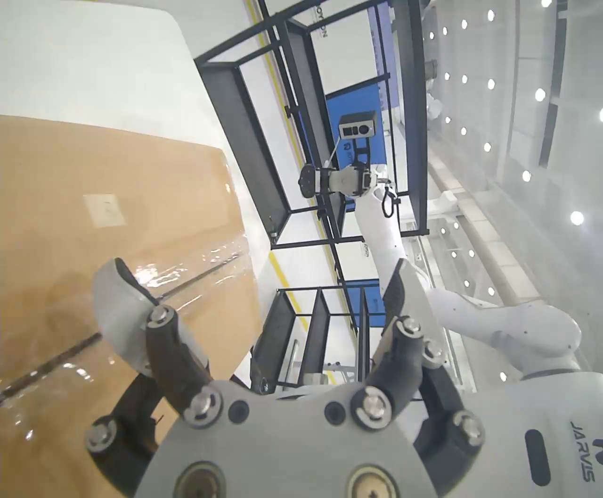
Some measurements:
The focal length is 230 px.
[request] Where along the depth axis is the spot at (94, 366), counting from the camera?
[reply] 11.7 centimetres.
[request] Q: distance between the spot at (297, 128) and the box seen at (94, 212)?
[reply] 303.1 centimetres.
[request] Verify: the spot at (199, 101) has smaller depth from the camera than the box seen at (94, 212).
[reply] No.
[request] How far from the camera would you say the spot at (270, 231) is?
[reply] 114.5 centimetres.
[request] How far into the scene is the spot at (107, 42), counting from the camera?
[reply] 28.0 centimetres.
[request] Now determine: the spot at (128, 95) or the spot at (503, 61), which is farther from the camera?
[reply] The spot at (503, 61).
[request] What's the depth to the spot at (297, 128)?
[reply] 274.8 centimetres.
[request] distance the spot at (94, 366) and the spot at (128, 95)
[reply] 37.1 centimetres.
